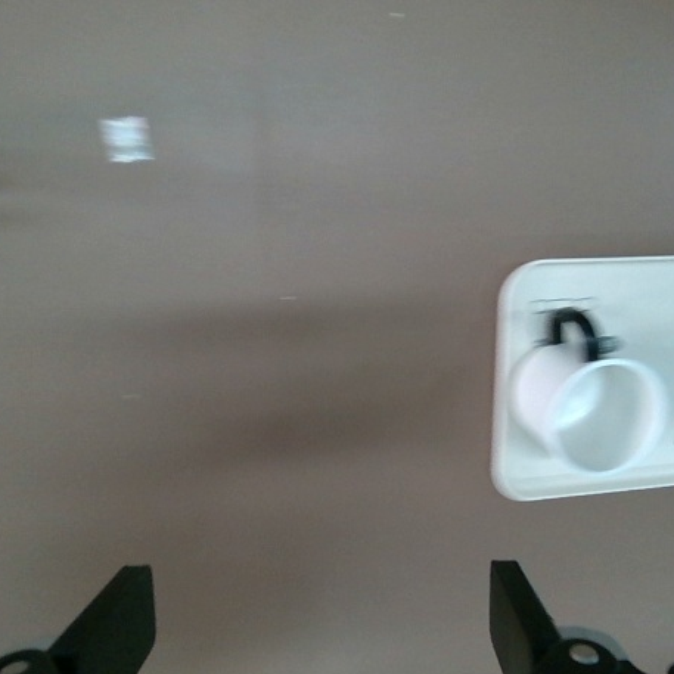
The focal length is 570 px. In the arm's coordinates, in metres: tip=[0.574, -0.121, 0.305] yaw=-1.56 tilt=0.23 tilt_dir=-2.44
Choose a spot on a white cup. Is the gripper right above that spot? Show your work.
White cup: at (598, 413)
Where the gripper would land: (289, 337)
Offset right in the image ~ 0.264 m
Offset up in the image ~ -0.079 m
Image right, in the arm's axes = (cos(yaw), sin(yaw)) = (cos(-1.56), sin(-1.56)) = (0.011, -1.000)
Image up, in the arm's axes = (-sin(yaw), cos(yaw)) = (1.000, 0.011)
Move = offset right * image right + offset up * image up = 0.264 * (0.011, -1.000) + (-0.079) * (1.000, 0.011) = (-0.076, -0.265) m
Target = tip + move = (0.574, -0.121) + (-0.076, -0.265) = (0.498, -0.386) m
Distance to move = sqrt((-0.076)**2 + (-0.265)**2) = 0.276 m
Lined up (within 0.02 m)? 0.276 >= 0.02, so no
